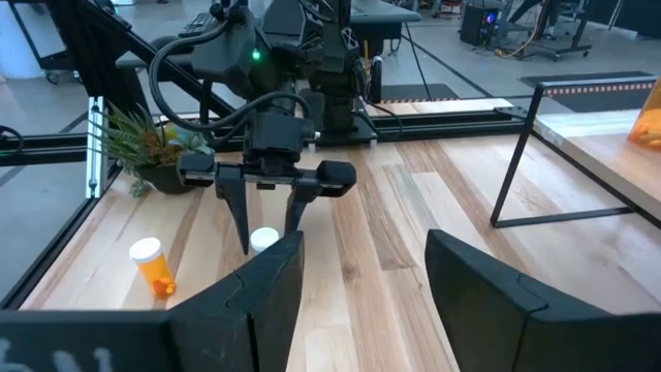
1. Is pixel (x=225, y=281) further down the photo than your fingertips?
yes
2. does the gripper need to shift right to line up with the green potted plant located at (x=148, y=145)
no
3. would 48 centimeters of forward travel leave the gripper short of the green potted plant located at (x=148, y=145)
no
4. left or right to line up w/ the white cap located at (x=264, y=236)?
left
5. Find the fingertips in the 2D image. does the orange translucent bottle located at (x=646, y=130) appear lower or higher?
higher
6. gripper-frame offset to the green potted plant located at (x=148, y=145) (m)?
left by 0.243; down by 0.040; forward by 0.307
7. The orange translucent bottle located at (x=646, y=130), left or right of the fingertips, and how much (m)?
right by 0.251
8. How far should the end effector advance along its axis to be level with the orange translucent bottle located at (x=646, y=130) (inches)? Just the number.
7.2
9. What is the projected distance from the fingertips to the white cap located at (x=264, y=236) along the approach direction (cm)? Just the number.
18.6
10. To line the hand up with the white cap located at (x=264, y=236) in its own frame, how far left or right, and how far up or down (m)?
left by 0.078; down by 0.100
